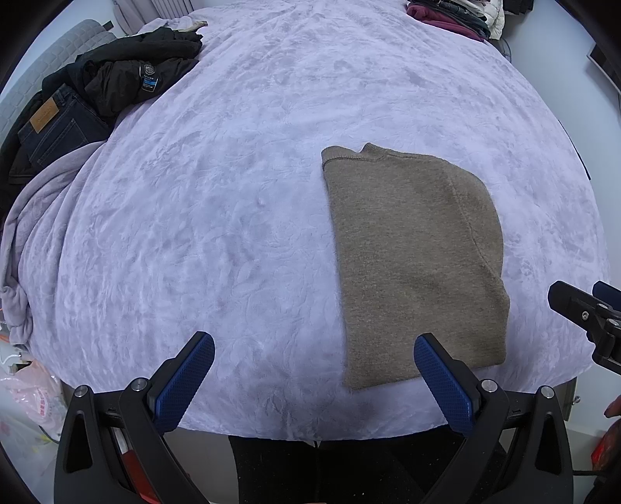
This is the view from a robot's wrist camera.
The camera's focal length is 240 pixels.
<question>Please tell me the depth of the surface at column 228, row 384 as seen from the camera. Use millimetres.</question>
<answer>About 255 millimetres.</answer>
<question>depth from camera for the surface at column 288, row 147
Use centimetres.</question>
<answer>Depth: 33.5 centimetres.</answer>
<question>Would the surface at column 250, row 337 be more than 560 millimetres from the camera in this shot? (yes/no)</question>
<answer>no</answer>
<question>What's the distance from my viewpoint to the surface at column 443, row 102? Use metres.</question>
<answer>That's 0.335 metres.</answer>
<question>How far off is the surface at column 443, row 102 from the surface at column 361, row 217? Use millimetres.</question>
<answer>Looks like 350 millimetres.</answer>
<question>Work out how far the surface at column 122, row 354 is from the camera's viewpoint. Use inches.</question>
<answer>About 10.8 inches from the camera.</answer>
